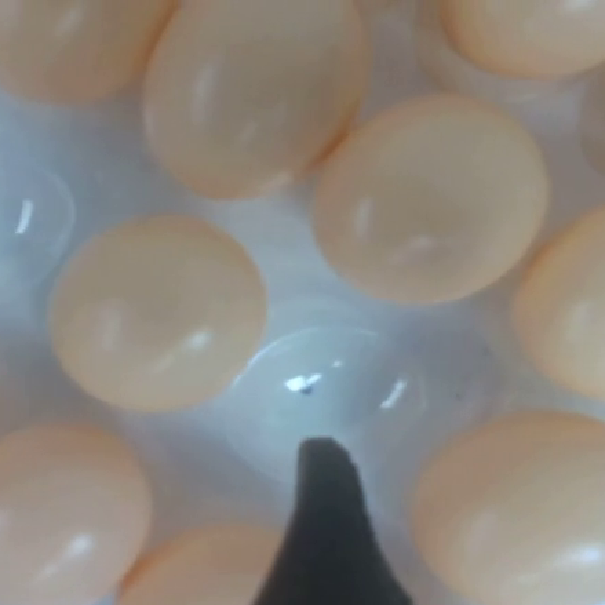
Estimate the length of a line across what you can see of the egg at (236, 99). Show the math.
Real size ≈ 4.4 cm
Edge pixels: (145, 99), (361, 99)
Size in the image = 361 - 145 = 216 px
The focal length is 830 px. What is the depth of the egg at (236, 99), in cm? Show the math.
Distance from the camera = focal length · real size / size in the image = 830 · 4.4 / 216 = 16.9 cm
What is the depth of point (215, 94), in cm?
16.9
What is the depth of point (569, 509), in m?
0.165
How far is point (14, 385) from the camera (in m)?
0.215
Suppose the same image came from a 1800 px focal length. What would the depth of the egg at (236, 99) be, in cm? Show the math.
Distance from the camera = focal length · real size / size in the image = 1800 · 4.4 / 216 = 36.7 cm
